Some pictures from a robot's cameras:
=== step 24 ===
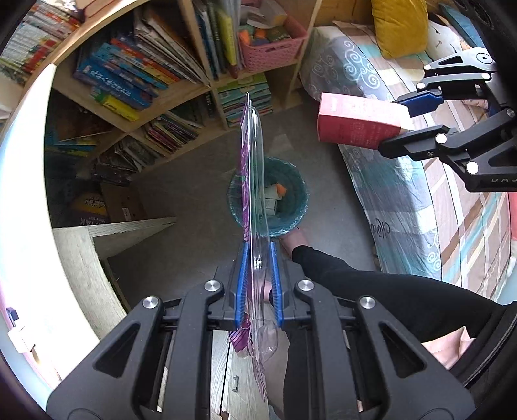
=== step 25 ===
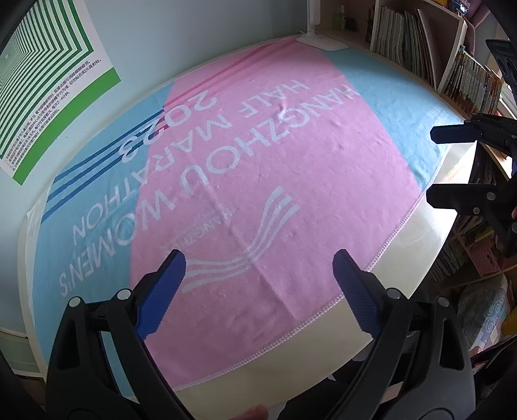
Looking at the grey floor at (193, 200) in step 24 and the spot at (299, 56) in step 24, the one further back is the grey floor at (193, 200) in step 24.
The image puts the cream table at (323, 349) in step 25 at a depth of fifteen centimetres.
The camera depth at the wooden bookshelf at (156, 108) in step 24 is forty-eight centimetres.
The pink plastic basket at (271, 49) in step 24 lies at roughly thirty-nine centimetres from the camera.
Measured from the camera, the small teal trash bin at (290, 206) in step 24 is seventy-one centimetres away.
